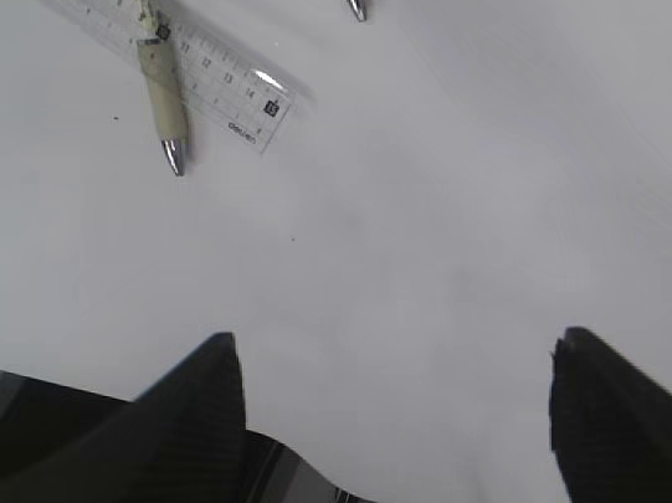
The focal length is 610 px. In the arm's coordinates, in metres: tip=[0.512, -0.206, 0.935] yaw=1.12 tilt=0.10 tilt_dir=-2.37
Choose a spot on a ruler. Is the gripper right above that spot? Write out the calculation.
Ruler: at (230, 87)
Where the gripper would land: (421, 151)
Gap right in the picture ≈ -0.073 m
Gap up in the picture ≈ 0.027 m
Picture right, in the arm's axes = (cos(yaw), sin(yaw)) = (cos(1.12), sin(1.12)) = (0.436, 0.900)
Picture up, in the arm's axes = (-sin(yaw), cos(yaw)) = (-0.900, 0.436)
Move = gap right × picture right + gap up × picture up = -0.073 × (0.436, 0.900) + 0.027 × (-0.900, 0.436) = (-0.056, -0.054) m
Goal = tip + move = (0.512, -0.206) + (-0.056, -0.054) = (0.456, -0.260) m
Distance to move = √((-0.056)² + (-0.054)²) = 0.078 m
Lined up (within 0.02 m)? 0.078 ≥ 0.02, so no
